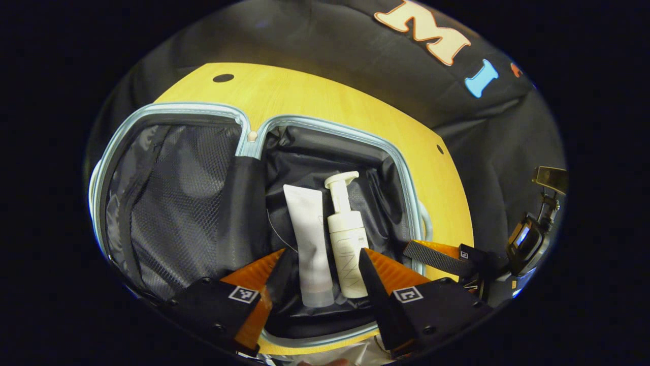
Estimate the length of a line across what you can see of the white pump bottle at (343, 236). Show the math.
Physical size ≈ 4.2 cm
Edge pixels: (330, 238), (366, 233)
Apparent size = √((366 − 330)² + (238 − 233)²) = 36 px
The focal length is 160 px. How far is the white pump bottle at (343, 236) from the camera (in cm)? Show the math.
Distance = focal length × physical size ÷ apparent size = 160 × 4.2 ÷ 36 = 18.7 cm
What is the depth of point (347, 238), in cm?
17.3
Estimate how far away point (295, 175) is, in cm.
21.7
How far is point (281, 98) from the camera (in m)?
0.302
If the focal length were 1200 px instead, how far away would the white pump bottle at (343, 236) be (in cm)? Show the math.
Distance = focal length × physical size ÷ apparent size = 1200 × 4.2 ÷ 36 = 140.0 cm
